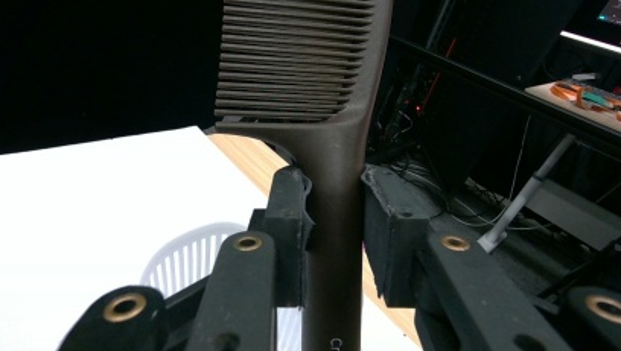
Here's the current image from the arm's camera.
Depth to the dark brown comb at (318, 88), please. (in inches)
I'd estimate 3.7 inches.
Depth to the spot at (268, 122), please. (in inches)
I'd estimate 3.7 inches.
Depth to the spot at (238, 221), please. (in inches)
I'd estimate 14.5 inches.
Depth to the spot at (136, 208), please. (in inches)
I'd estimate 13.6 inches.
